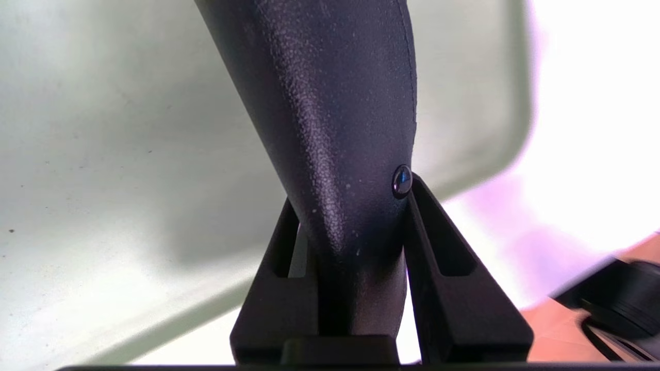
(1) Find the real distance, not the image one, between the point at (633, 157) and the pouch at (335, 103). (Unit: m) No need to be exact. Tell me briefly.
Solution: The actual distance between the point at (633, 157) and the pouch at (335, 103) is close to 0.37m.
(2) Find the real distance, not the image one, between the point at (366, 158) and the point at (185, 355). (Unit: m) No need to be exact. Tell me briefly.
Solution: The actual distance between the point at (366, 158) and the point at (185, 355) is close to 0.19m.
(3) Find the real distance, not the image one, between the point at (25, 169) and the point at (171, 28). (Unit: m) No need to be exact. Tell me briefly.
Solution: The actual distance between the point at (25, 169) and the point at (171, 28) is close to 0.09m.
